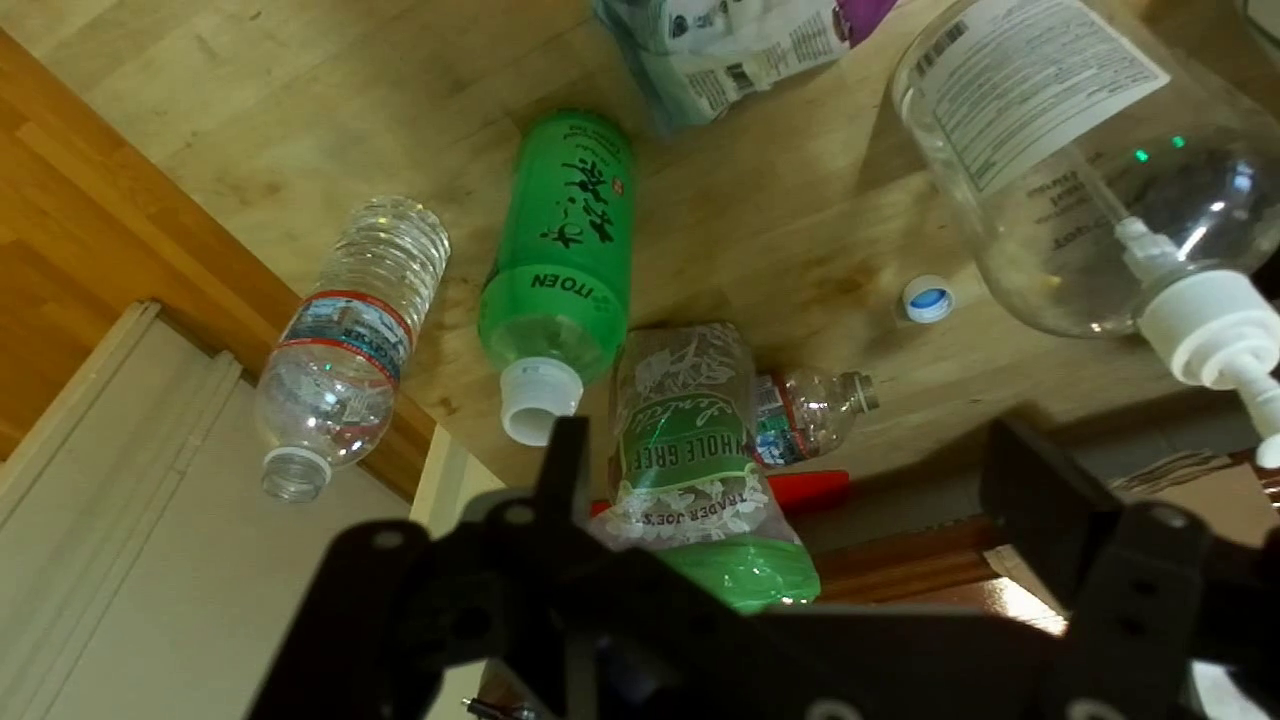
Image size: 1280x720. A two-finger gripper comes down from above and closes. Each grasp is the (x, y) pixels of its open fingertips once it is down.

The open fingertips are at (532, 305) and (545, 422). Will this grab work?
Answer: Yes

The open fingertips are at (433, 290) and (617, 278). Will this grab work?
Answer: No

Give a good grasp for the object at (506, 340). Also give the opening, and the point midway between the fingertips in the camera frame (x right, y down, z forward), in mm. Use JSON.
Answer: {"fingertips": [[467, 338], [623, 377]], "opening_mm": 61, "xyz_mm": [-38, -1, 282]}

